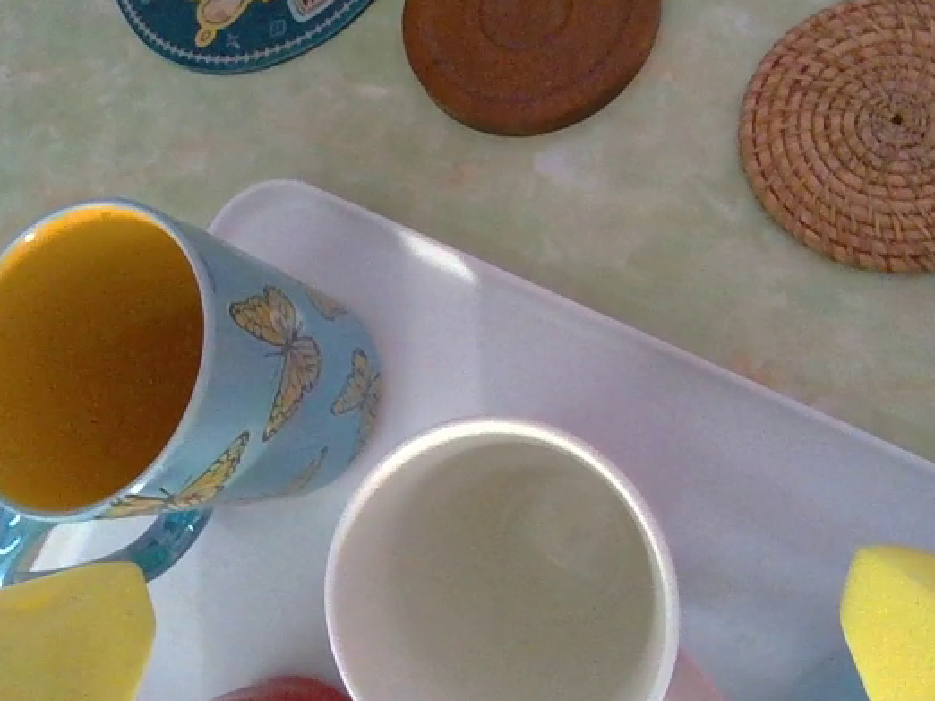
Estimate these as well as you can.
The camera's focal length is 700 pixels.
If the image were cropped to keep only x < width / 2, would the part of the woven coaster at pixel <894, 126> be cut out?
Yes.
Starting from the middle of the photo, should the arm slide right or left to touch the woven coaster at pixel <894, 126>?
Right.
